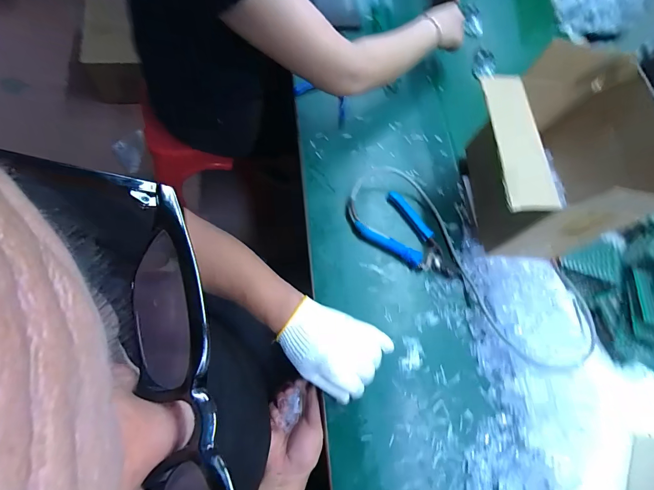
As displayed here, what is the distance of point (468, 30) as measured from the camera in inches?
32.21

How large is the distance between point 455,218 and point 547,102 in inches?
9.13

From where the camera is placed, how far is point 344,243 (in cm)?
58.5

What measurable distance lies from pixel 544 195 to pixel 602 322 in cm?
28.3

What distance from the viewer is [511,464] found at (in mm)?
475

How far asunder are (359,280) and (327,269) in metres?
0.055

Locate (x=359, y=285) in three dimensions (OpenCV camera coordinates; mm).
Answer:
(52, 66, 562)

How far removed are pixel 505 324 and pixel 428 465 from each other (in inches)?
9.21

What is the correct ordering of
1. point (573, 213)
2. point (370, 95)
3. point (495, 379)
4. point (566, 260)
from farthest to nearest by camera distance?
point (370, 95) → point (566, 260) → point (495, 379) → point (573, 213)

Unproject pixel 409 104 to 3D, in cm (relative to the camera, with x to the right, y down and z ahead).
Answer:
(16.7, -28.3, 69.8)

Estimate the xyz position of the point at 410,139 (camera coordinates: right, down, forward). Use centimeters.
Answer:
(16.2, -20.5, 67.2)

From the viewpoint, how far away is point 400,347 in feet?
1.746

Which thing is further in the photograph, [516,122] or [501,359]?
[501,359]

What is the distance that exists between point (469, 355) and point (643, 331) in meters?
0.260

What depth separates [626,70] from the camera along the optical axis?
45.8 centimetres

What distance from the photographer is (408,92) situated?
706 mm

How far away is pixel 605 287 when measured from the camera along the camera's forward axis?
55.0 centimetres

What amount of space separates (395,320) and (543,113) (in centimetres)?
42.6

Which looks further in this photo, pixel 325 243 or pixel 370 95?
pixel 370 95

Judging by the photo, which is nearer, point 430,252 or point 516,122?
point 516,122

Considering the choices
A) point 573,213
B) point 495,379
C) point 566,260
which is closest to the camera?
point 573,213

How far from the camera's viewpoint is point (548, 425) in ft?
1.586

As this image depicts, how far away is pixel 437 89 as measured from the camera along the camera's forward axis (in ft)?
2.429
